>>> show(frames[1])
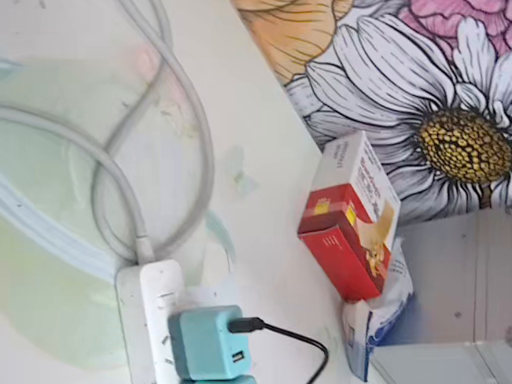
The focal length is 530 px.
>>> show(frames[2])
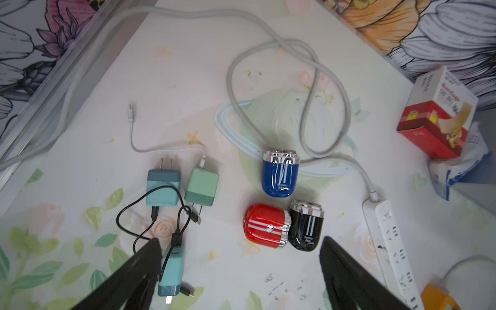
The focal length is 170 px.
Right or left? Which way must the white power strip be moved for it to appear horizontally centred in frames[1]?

right

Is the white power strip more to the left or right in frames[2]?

right

